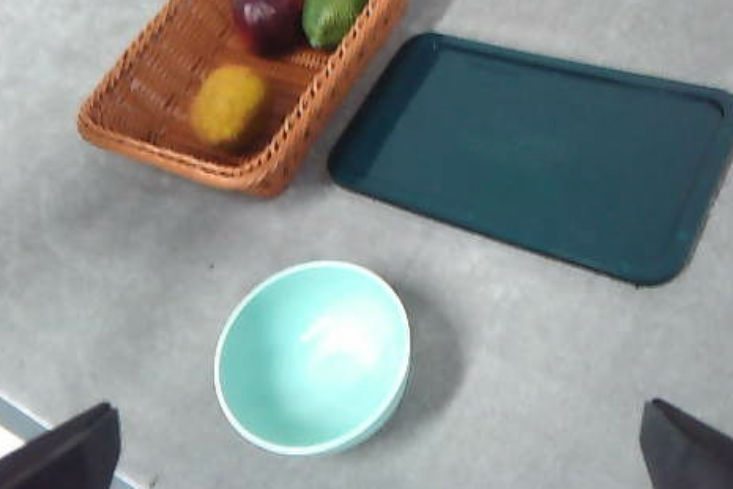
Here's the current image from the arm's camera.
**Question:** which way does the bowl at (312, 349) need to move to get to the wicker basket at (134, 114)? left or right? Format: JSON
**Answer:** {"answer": "left"}

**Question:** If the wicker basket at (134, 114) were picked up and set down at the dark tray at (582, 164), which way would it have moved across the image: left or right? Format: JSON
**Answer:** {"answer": "right"}

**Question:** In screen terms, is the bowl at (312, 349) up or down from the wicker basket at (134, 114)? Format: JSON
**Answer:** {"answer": "down"}

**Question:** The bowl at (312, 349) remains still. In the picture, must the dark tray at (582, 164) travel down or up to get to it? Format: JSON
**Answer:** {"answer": "down"}

